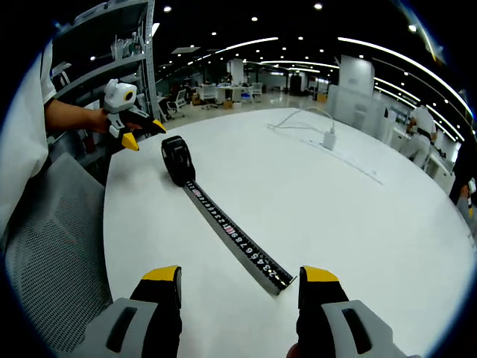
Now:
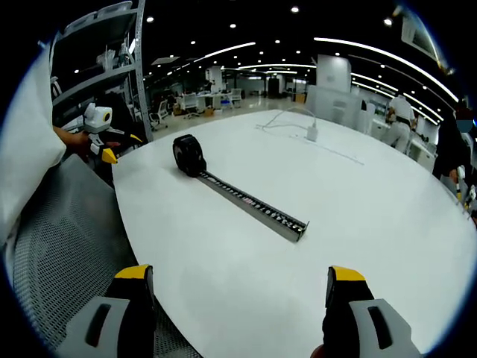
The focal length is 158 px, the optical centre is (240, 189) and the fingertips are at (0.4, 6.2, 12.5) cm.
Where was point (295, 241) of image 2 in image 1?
[275, 294]
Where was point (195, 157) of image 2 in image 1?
[182, 164]
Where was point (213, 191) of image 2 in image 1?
[194, 208]
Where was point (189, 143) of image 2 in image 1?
[175, 148]
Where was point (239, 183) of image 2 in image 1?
[229, 197]
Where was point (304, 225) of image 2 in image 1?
[290, 278]
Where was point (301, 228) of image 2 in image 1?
[286, 281]
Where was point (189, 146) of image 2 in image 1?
[174, 151]
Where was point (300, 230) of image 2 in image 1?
[284, 283]
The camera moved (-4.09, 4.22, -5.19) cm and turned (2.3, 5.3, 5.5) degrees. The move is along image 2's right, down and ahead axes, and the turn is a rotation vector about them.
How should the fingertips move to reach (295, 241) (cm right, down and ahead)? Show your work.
In image 1: (275, 294)
Lens distortion: too large to triangulate
Depth ≈ 19.4 cm
Right of the camera ≈ 7.3 cm
Down from the camera ≈ 6.9 cm
Offset = (right, down, depth) - fingertips = (7.3, 6.9, 19.4) - (0.4, 6.2, 12.5) = (6.9, 0.7, 6.9) cm
Between the fingers? no
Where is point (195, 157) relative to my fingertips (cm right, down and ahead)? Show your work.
In image 1: (182, 164)
Lens distortion: small
With the camera's turn undone = (182, 164) rotated by (-2.3, -5.3, -5.5) degrees = (163, 176)
Shift in x = 163 - 195 = -32 px
Pixels from centre = 163 - 240 = -77 px
Depth = (focal length · move right - pixels from centre · move ahead) / shift = (158 · (-4.09) - (-77) · (-5.19)) / (-32) = (-646.22 - 399.63) / (-32) = -1045.85 / (-32) = 32.7 cm
Right of the camera ≈ -9.7 cm
Down from the camera ≈ -6.8 cm
Offset = (right, down, depth) - fingertips = (-9.7, -6.8, 32.7) - (0.4, 6.2, 12.5) = (-10.1, -13.0, 20.2) cm
Between the fingers? no
